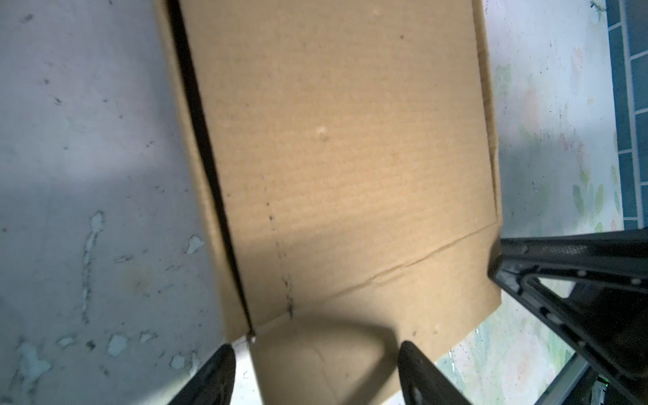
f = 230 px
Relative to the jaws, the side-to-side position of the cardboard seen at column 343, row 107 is 11 mm to the right.
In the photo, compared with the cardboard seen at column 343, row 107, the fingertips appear lower.
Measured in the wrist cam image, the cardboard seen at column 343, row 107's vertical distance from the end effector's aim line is 85 mm up.
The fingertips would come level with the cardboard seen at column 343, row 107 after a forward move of 30 mm.
